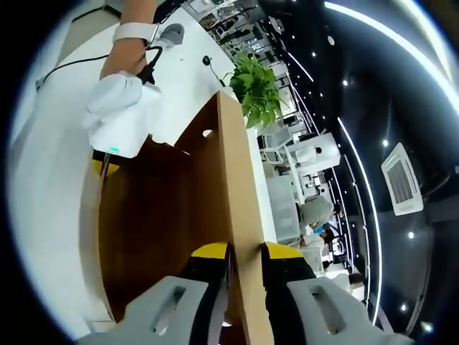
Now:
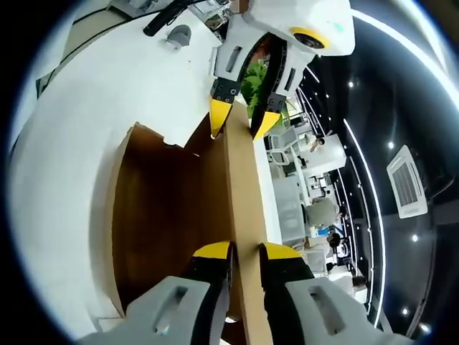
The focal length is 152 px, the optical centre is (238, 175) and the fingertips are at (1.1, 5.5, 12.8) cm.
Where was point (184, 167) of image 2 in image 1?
[174, 166]
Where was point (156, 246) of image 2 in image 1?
[147, 246]
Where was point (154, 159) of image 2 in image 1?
[142, 158]
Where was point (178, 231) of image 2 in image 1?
[169, 231]
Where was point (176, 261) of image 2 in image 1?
[167, 262]
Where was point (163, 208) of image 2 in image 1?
[153, 207]
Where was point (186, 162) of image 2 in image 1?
[176, 162]
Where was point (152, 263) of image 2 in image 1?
[143, 264]
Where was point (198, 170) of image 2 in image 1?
[189, 170]
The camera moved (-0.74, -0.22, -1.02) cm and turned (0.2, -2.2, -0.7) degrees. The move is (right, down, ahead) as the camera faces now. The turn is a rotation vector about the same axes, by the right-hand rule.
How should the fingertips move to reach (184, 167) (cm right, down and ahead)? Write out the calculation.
Match in image 1: (174, 166)
Lens distortion: small
Without the rotation = (174, 166) rotated by (-0.2, 2.2, 0.7) degrees = (181, 166)
Shift in x = 181 − 184 = -3 px, too small to triangulate
Estimated depth ≈ 28.9 cm
Right of the camera ≈ -10.8 cm
Down from the camera ≈ -1.7 cm
Offset = (right, down, depth) − fingertips = (-10.8, -1.7, 28.9) − (1.1, 5.5, 12.8) = (-11.9, -7.2, 16.1) cm
Between the fingers? no
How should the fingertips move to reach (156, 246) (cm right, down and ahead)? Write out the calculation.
Match in image 1: (147, 246)
Lens distortion: too large to triangulate
Estimated depth ≈ 24.4 cm
Right of the camera ≈ -16.3 cm
Down from the camera ≈ 13.9 cm
Offset = (right, down, depth) − fingertips = (-16.3, 13.9, 24.4) − (1.1, 5.5, 12.8) = (-17.4, 8.4, 11.6) cm
Between the fingers? no
